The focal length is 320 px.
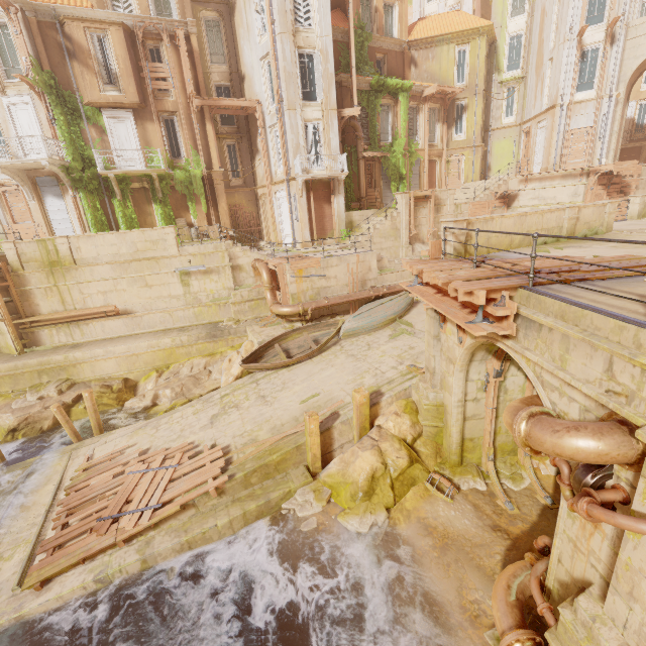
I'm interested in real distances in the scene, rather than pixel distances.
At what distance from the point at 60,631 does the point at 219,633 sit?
3952 millimetres

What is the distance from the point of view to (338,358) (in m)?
14.9

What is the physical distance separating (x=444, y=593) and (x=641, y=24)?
3461 centimetres

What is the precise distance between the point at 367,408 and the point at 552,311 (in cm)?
660

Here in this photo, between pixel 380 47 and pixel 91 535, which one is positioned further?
pixel 380 47

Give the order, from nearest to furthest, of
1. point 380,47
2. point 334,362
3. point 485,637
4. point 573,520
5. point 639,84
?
point 573,520, point 485,637, point 334,362, point 380,47, point 639,84

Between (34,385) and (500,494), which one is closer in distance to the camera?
(500,494)

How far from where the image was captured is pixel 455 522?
28.7ft

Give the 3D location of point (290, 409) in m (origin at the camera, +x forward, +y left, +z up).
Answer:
(12.30, 1.25, -3.29)

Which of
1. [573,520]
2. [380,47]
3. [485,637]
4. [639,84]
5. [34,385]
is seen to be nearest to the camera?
[573,520]

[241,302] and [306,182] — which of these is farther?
[306,182]

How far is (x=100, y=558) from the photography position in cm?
856

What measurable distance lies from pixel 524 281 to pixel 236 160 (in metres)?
24.6

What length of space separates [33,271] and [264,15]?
19851mm

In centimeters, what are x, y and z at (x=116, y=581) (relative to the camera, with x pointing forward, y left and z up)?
(830, 531, -666)

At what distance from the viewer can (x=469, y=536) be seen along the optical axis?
8398 mm

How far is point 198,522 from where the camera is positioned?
9.18 m

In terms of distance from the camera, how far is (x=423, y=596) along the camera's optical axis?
7.34 meters

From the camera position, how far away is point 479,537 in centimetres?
832

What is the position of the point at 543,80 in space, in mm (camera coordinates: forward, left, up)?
(25609, -17486, 19247)

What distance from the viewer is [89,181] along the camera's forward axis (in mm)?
19750

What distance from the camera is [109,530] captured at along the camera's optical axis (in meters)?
8.96

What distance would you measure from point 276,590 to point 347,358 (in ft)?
28.4
